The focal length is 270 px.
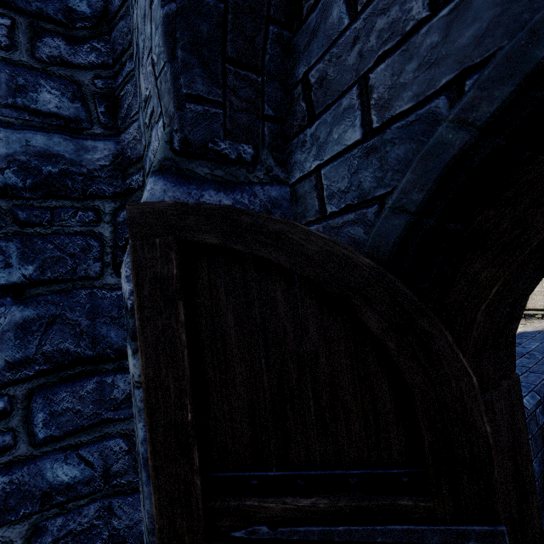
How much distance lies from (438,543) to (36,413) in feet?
7.86

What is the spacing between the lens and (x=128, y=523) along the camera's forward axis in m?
2.05

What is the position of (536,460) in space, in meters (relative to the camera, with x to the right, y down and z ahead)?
(2.48, 1.76, 2.55)

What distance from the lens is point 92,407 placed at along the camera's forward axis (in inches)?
80.3

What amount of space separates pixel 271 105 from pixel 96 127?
1829 millimetres

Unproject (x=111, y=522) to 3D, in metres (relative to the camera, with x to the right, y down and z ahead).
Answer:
(-1.20, 1.87, 2.03)

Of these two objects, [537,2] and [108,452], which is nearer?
[537,2]

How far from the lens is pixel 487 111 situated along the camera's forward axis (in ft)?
1.56

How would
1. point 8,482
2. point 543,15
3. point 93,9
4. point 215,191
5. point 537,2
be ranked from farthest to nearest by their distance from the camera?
point 93,9 > point 8,482 > point 215,191 > point 537,2 > point 543,15

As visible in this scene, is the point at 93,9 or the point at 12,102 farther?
the point at 93,9

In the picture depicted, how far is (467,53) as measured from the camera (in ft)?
1.98

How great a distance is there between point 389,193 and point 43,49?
290cm

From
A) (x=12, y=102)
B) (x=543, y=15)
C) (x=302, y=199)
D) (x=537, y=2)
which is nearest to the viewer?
(x=543, y=15)

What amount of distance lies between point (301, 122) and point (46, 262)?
6.72ft

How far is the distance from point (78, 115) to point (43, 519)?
295 centimetres

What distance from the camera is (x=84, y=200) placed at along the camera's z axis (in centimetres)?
214

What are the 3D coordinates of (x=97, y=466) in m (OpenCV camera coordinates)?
(-1.30, 1.44, 2.02)

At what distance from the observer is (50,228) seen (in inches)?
79.4

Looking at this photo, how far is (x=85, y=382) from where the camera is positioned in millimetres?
2033

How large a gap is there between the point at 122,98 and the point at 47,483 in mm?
2874

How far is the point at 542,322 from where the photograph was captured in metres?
5.55

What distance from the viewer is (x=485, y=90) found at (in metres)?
0.47

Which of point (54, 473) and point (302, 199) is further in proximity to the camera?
point (54, 473)
